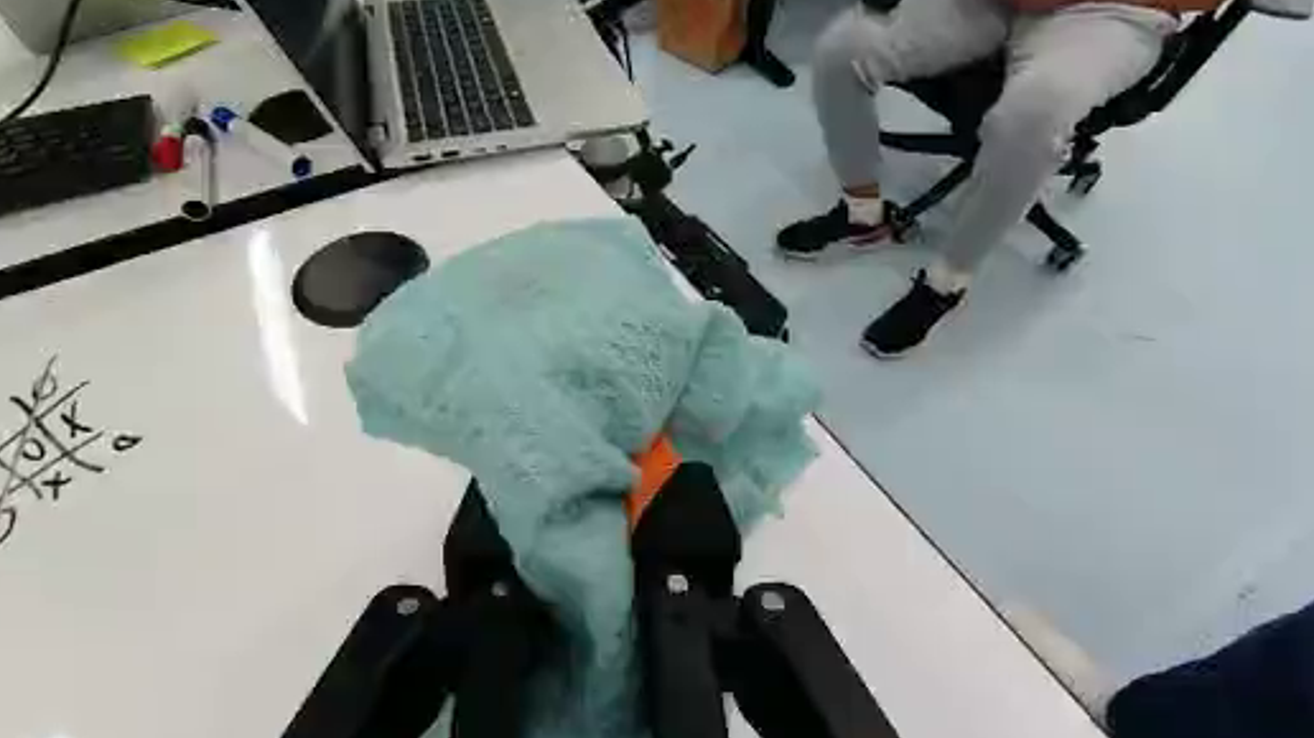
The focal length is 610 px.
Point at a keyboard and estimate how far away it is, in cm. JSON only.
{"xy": [462, 90], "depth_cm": 52.4}
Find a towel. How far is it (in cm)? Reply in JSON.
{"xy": [546, 352], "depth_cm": 11.6}
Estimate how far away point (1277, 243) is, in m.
1.57
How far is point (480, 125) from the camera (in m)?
0.49
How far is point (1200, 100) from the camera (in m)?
2.02
